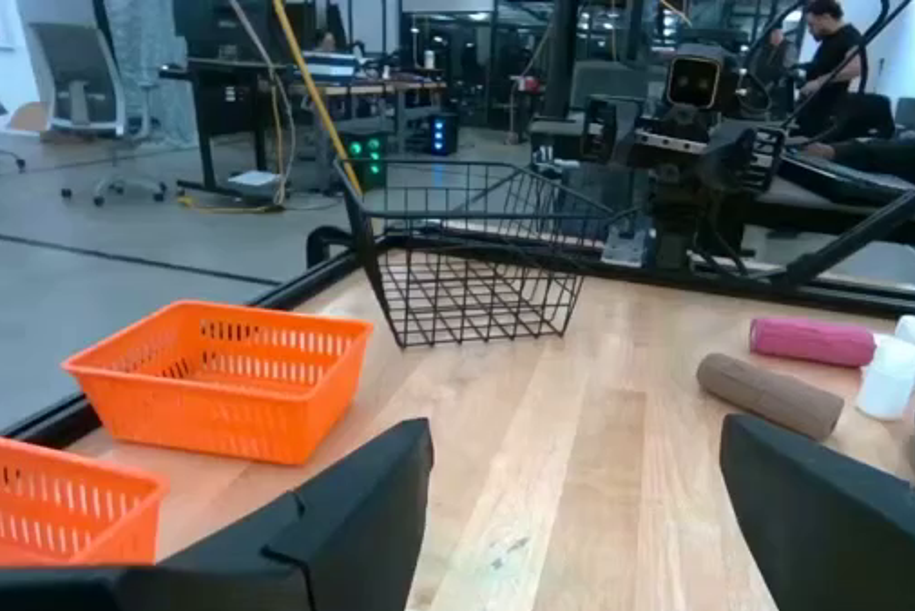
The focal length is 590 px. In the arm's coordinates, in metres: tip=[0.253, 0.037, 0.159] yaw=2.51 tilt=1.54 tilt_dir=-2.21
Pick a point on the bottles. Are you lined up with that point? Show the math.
Bottles: at (895, 368)
Going straight down, the gripper lands: below the image
Error right in the image ≈ 0.290 m
Error up in the image ≈ 0.319 m
Image right, in the arm's axes = (cos(yaw), sin(yaw)) = (cos(2.51), sin(2.51)) = (-0.807, 0.590)
Image up, in the arm's axes = (-sin(yaw), cos(yaw)) = (-0.590, -0.807)
Move = error right * image right + error up * image up = 0.290 * (-0.807, 0.590) + 0.319 * (-0.590, -0.807) = (-0.422, -0.086) m
New position = tip + move = (0.253, 0.037) + (-0.422, -0.086) = (-0.169, -0.049) m
Distance to move = sqrt((-0.422)^2 + (-0.086)^2) = 0.431 m
Lined up (within 0.02 m)? 0.431 >= 0.02, so no
